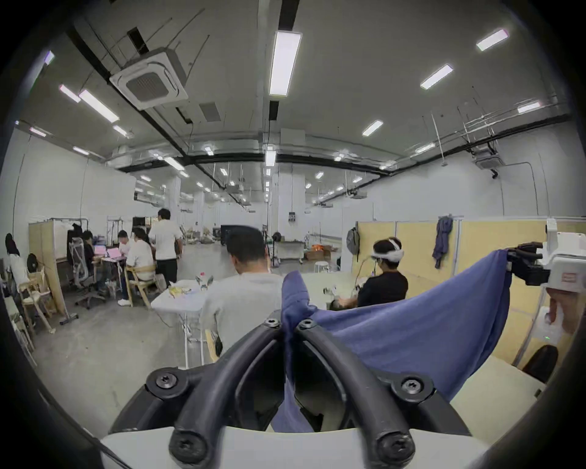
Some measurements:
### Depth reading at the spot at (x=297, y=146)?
Measured from the camera, the spot at (x=297, y=146) is 5.99 meters away.

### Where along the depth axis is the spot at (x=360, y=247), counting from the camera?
From the lens, the spot at (x=360, y=247) is about 2.89 meters away.

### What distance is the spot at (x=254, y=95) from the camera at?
The spot at (x=254, y=95) appears at a camera distance of 3.99 meters.

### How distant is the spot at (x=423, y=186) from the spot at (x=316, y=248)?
The real-world distance between the spot at (x=316, y=248) and the spot at (x=423, y=186) is approximately 5.32 meters.

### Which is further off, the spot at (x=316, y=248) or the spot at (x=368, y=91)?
Measured from the camera, the farther of the spot at (x=316, y=248) and the spot at (x=368, y=91) is the spot at (x=316, y=248).

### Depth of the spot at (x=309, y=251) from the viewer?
The distance between the lens and the spot at (x=309, y=251) is 6.37 meters.

